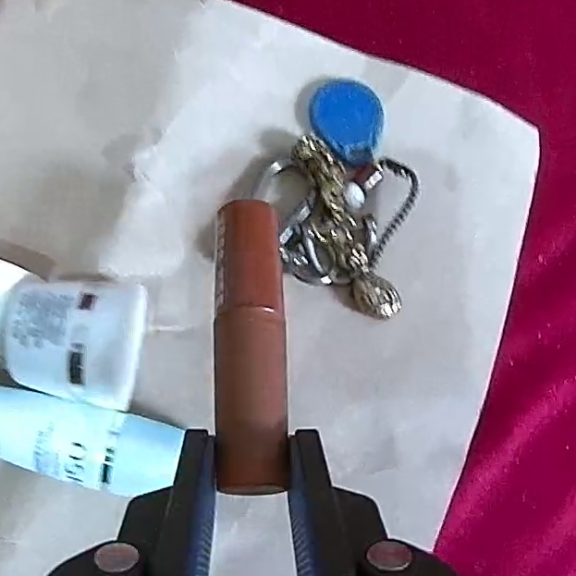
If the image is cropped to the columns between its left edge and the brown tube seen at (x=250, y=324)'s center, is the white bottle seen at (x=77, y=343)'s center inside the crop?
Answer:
Yes.
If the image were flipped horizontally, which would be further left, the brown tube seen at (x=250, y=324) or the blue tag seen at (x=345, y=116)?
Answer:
The blue tag.
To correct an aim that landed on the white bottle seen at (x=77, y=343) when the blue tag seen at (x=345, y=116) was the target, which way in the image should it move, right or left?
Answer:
Right.
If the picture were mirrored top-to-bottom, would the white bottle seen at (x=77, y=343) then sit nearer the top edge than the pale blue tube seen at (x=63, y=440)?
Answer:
No.
